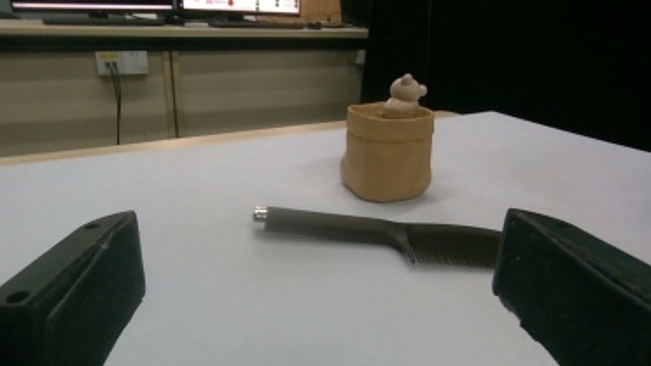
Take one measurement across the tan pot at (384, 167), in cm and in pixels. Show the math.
Physical size ≈ 7.3 cm
Edge pixels: (347, 151), (430, 154)
Size in the image = √((430 - 347)² + (154 - 151)²) = 83 px
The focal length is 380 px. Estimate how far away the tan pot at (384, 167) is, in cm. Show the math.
Distance from the camera = focal length × physical size / size in the image = 380 × 7.3 / 83 = 33.4 cm
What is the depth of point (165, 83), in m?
1.420
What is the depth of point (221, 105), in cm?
157.3
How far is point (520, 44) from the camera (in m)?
1.021
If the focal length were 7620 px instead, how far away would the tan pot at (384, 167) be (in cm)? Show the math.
Distance from the camera = focal length × physical size / size in the image = 7620 × 7.3 / 83 = 670.2 cm
